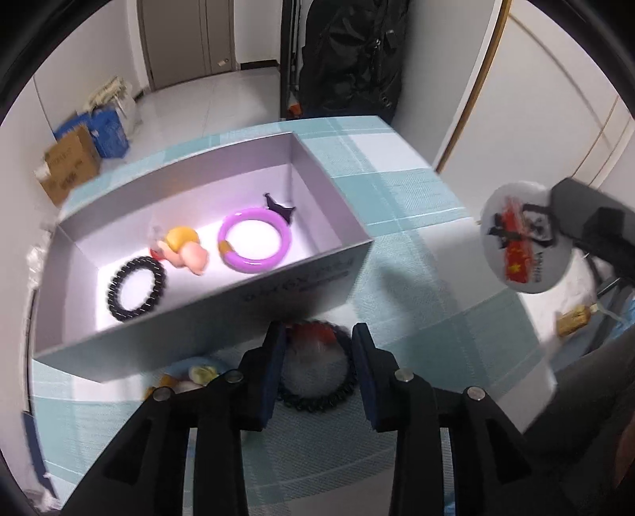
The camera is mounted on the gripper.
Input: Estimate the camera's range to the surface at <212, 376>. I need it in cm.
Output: about 11.1 centimetres
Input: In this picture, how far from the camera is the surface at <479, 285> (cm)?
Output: about 15.9 centimetres
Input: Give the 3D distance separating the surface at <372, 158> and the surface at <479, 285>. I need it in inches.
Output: about 6.3 inches
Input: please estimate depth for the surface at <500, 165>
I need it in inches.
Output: about 15.9 inches
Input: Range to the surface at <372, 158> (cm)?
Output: about 22.9 centimetres
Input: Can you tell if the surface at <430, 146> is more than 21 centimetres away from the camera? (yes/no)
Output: yes
